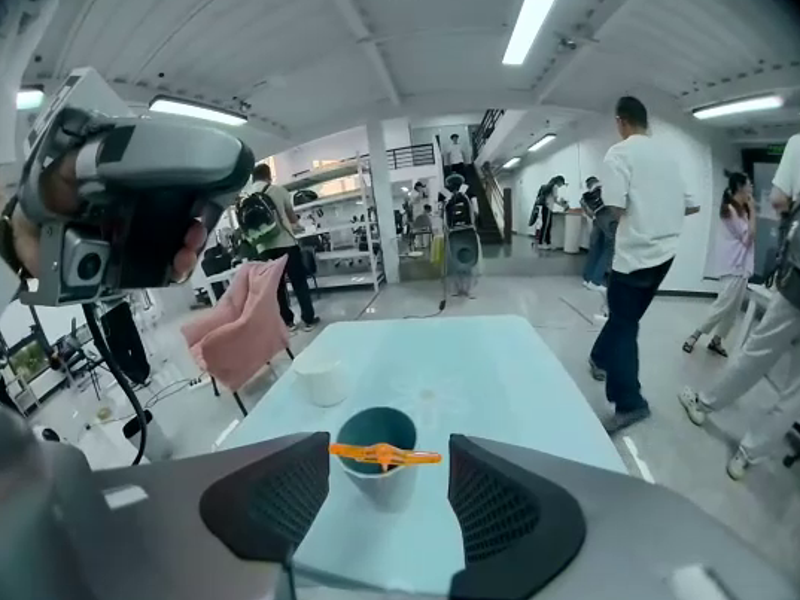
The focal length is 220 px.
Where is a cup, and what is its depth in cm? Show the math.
Pixel: (322, 378)
Opposite edges: (298, 384), (345, 373)
Apparent size = sqrt((345 - 298)^2 + (384 - 373)^2) = 48 px
Actual size: about 9.0 cm
Distance from the camera = focal length * actual size / apparent size = 220 * 9.0 / 48 = 41.2 cm
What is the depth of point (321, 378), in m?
0.39
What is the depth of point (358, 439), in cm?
22.5
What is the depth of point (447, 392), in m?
0.41
